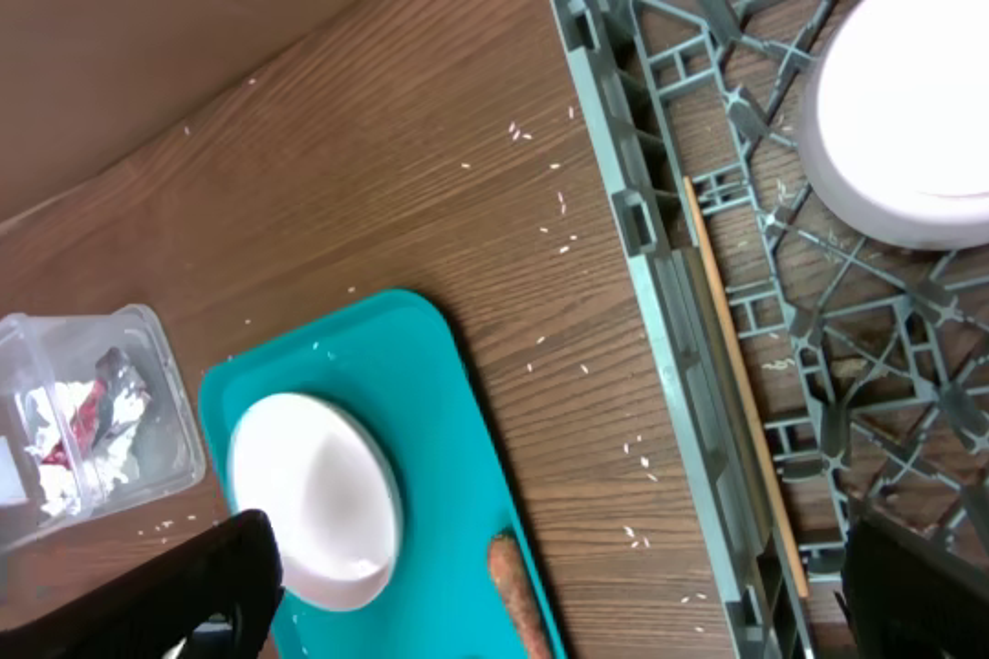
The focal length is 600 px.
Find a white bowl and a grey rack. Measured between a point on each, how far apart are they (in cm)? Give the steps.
White bowl: pixel (310, 467), depth ≈ 50.5 cm
Grey rack: pixel (630, 79), depth ≈ 30.6 cm
Difference across the image ≈ 35.2 cm
Depth difference = 50.5 − 30.6 = 19.9 cm
Total distance = √(difference across the image² + depth difference²) = √(35.2² + 19.9²) = 40.4 cm
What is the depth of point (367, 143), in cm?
44.3
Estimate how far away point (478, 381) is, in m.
0.427
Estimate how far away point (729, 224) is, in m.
0.334
